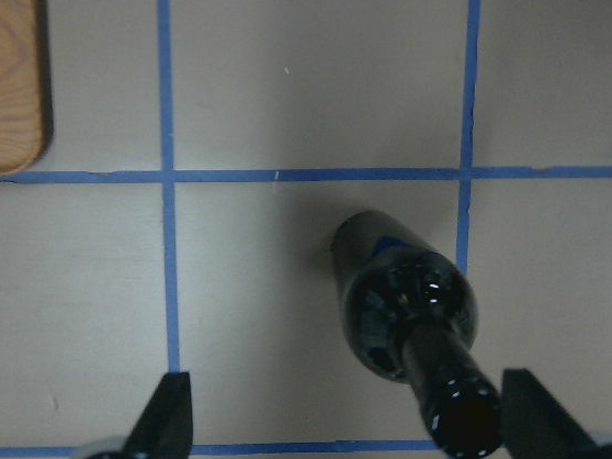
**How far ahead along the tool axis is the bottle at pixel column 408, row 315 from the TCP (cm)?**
10.2

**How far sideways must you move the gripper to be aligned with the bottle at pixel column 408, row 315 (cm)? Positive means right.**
4.1

